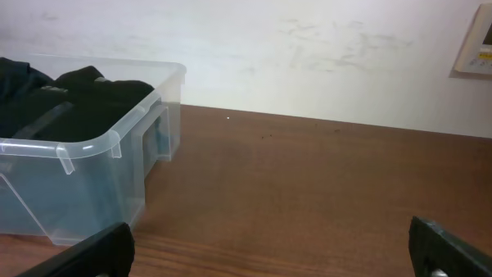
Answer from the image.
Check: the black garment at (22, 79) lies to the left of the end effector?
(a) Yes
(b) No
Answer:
(a) Yes
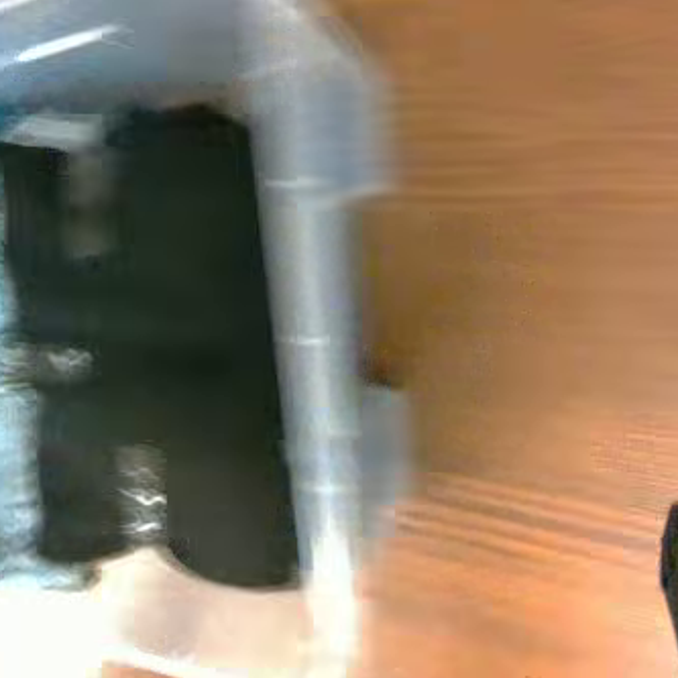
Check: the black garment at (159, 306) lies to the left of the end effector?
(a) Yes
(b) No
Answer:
(a) Yes
